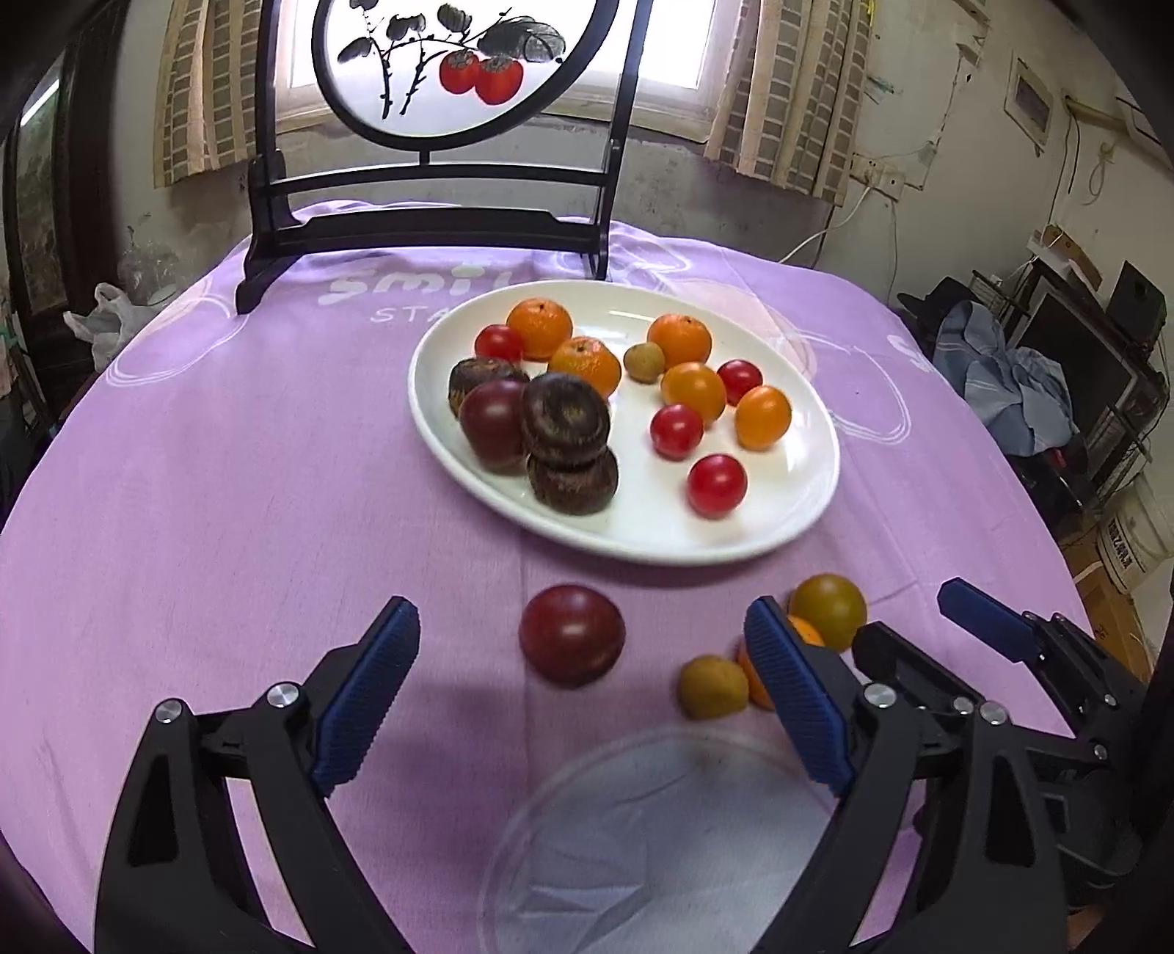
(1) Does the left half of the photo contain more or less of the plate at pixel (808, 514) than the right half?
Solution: less
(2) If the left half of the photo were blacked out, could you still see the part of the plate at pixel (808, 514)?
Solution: yes
